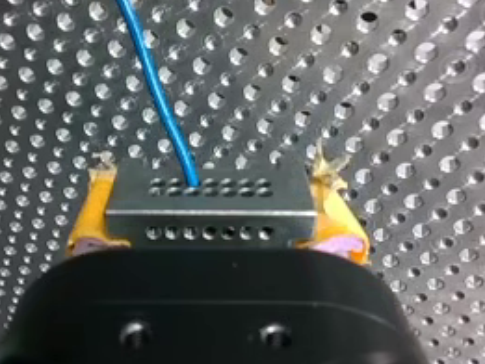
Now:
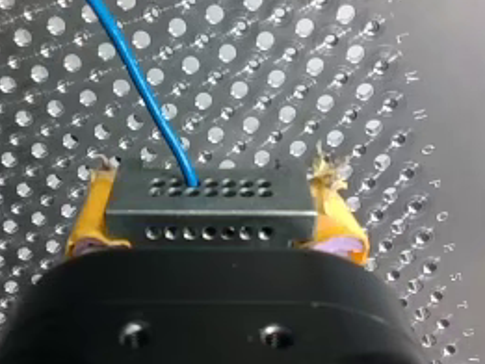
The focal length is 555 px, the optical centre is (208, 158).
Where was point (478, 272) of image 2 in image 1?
out of view
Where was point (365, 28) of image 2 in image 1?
out of view
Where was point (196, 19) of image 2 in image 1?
out of view
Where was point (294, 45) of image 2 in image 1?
out of view
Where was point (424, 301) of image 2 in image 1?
out of view
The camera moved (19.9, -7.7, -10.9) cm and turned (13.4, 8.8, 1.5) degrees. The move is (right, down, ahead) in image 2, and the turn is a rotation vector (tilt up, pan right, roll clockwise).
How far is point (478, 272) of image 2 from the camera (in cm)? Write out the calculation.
In image 1: out of view, so can't triangulate
Estimated depth ≈ 31.2 cm
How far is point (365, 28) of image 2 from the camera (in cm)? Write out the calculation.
In image 1: out of view, so can't triangulate
Estimated depth ≈ 27.0 cm
